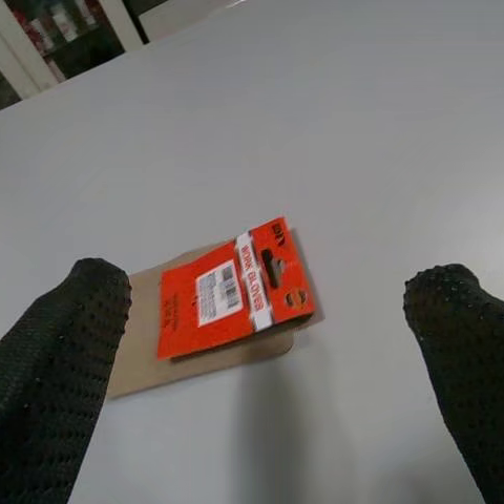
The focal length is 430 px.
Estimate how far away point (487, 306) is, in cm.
7.8
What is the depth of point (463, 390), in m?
0.078
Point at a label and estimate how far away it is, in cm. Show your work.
Pixel: (218, 294)
Edge pixels: (197, 297), (239, 287)
Size in the image = sqrt((239 - 197)^2 + (297 - 287)^2) = 43 px
Physical size ≈ 2.0 cm
Depth = focal length * physical size / size in the image = 430 * 2.0 / 43 = 20.0 cm
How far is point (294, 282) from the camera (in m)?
0.178
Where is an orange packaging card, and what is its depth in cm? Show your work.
Pixel: (245, 288)
Edge pixels: (161, 312), (302, 263)
Size in the image = sqrt((302 - 161)^2 + (312 - 263)^2) = 149 px
Physical size ≈ 7.0 cm
Depth = focal length * physical size / size in the image = 430 * 7.0 / 149 = 20.2 cm
